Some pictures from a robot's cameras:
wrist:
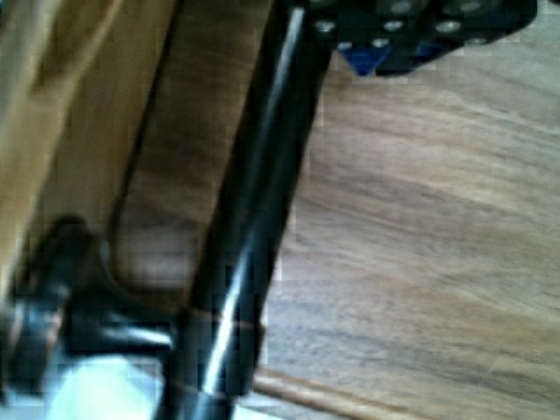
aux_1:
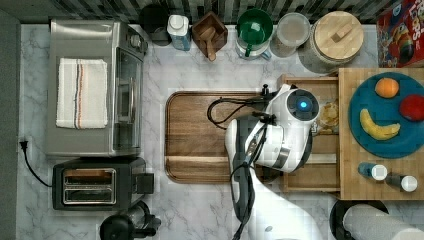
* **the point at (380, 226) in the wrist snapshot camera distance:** 227 mm.
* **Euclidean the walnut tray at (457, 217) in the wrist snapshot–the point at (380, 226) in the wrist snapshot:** 34 mm.
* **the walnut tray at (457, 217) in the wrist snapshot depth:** 232 mm.
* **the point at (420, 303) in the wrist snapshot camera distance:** 225 mm.
